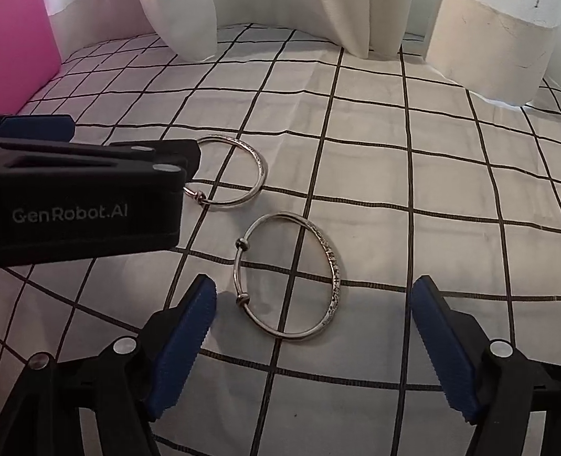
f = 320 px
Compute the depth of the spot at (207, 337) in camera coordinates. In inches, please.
approximately 4.6 in
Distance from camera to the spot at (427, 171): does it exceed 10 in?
nope
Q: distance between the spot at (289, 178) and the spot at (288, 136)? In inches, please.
approximately 1.2 in
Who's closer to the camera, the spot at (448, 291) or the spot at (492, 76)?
the spot at (448, 291)
